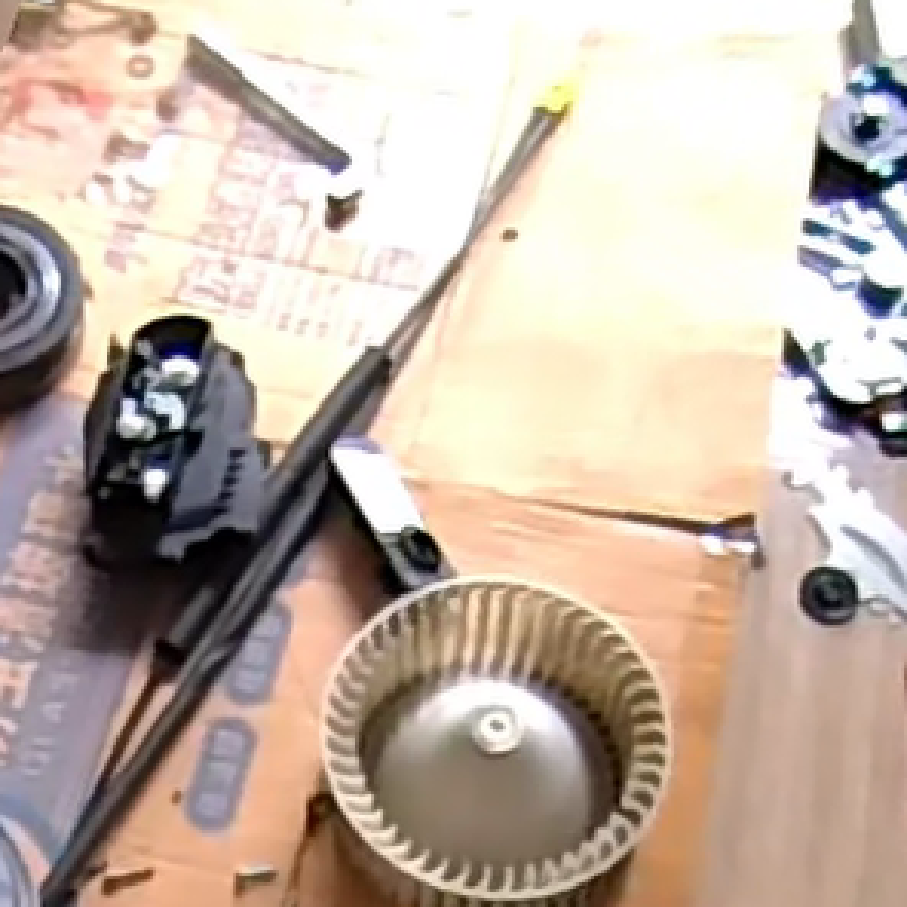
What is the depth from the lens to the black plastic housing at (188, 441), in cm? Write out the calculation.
Edge pixels: (175, 315), (175, 566)
Actual size across the view ~ 12.1 cm
Size in pixels = 566 - 315 = 251 px
Focal length ~ 1770 px
Distance from the camera = focal length * actual size / size in pixels = 1770 * 12.1 / 251 = 85.3 cm
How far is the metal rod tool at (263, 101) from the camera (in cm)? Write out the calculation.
Edge pixels: (186, 42), (349, 167)
Actual size across the view ~ 11.7 cm
Size in pixels = sqrt((349 - 186)**2 + (167 - 42)**2) = 205 px
Distance from the camera = focal length * actual size / size in pixels = 1770 * 11.7 / 205 = 101.0 cm
